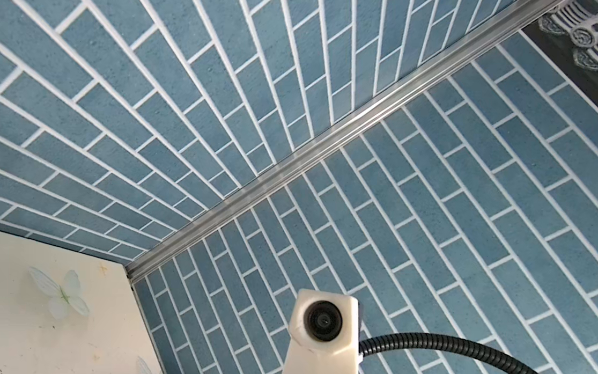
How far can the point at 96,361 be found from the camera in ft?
1.52

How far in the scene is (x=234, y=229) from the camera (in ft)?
2.53

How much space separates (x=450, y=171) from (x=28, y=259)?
717 mm

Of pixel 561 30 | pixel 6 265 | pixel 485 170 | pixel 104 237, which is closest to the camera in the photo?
pixel 6 265

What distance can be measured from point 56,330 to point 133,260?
12.72 inches

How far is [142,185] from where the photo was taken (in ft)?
1.82

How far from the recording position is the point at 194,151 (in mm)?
567

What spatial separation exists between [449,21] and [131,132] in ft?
1.75

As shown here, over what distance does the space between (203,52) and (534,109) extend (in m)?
0.58

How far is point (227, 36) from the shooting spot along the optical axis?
0.45 m

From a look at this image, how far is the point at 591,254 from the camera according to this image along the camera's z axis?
0.67 metres

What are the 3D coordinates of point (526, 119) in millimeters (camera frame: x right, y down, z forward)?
(354, -88, 754)

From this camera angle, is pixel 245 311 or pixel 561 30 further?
pixel 561 30

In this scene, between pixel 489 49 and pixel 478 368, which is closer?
pixel 478 368

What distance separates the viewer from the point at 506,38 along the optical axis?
31.60 inches

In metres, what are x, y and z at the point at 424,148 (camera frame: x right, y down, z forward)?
(0.211, -0.053, 0.765)

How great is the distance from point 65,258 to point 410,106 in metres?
0.68

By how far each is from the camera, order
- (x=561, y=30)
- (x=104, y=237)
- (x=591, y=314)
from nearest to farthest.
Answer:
(x=104, y=237) < (x=591, y=314) < (x=561, y=30)

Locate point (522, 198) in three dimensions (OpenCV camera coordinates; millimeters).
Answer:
(345, 30, 713)

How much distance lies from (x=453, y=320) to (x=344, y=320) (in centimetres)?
54.8

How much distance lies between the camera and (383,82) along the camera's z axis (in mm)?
755

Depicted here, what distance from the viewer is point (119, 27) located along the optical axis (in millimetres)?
352

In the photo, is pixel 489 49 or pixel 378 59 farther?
pixel 489 49
